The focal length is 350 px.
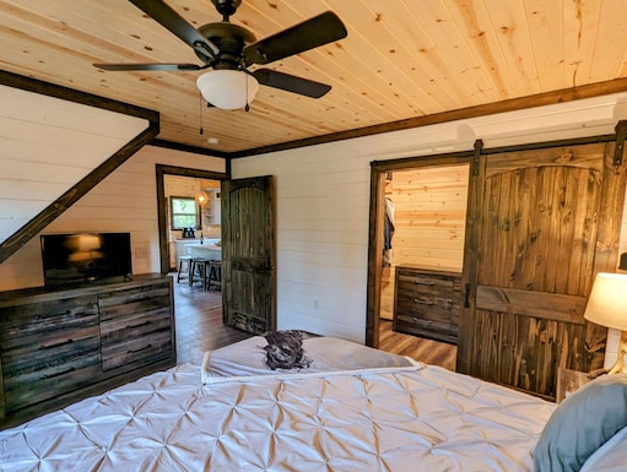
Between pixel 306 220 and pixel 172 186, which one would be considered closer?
pixel 306 220

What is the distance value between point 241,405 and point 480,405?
114 cm

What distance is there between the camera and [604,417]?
113cm

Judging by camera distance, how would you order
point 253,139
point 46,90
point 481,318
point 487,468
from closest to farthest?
point 487,468
point 46,90
point 481,318
point 253,139

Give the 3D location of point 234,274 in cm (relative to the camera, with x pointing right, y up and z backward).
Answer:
(-115, -56, -490)

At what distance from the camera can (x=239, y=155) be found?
4.88 meters

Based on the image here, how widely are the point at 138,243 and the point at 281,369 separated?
2.67m

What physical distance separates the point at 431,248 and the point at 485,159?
203 cm

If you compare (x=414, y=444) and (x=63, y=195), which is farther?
(x=63, y=195)

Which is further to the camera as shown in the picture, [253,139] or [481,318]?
[253,139]

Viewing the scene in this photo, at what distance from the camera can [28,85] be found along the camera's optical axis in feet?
7.67

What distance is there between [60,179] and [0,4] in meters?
1.23

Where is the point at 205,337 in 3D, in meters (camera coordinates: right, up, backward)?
(-1.43, -1.35, -4.40)

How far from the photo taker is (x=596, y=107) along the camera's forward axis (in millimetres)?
2674

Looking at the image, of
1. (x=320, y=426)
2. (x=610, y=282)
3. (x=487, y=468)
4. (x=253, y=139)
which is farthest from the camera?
(x=253, y=139)

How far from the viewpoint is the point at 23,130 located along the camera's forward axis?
234cm

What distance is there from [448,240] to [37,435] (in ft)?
15.1

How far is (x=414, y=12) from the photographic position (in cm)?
171

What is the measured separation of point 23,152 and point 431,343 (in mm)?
4498

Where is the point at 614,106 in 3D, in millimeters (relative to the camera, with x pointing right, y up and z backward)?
(2097, 903, -2621)

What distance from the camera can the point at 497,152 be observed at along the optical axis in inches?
119

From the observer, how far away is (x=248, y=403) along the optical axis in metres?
1.59

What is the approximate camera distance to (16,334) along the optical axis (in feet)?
8.23
